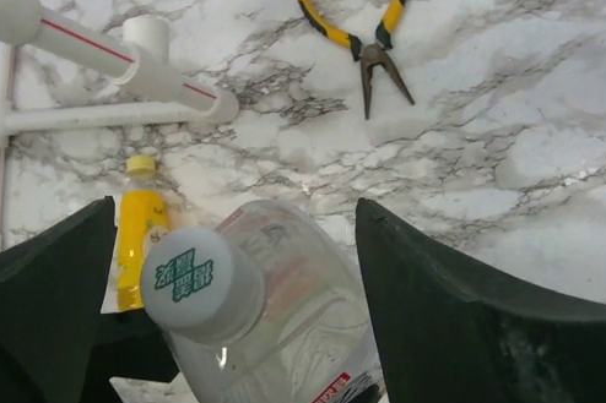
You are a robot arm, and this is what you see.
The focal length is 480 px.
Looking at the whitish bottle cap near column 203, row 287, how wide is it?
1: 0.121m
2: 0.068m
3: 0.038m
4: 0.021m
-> 3
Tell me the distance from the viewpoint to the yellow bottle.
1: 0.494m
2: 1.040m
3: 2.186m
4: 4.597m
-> 1
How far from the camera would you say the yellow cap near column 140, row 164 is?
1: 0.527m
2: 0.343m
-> 1
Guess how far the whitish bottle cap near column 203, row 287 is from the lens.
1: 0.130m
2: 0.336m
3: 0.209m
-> 1
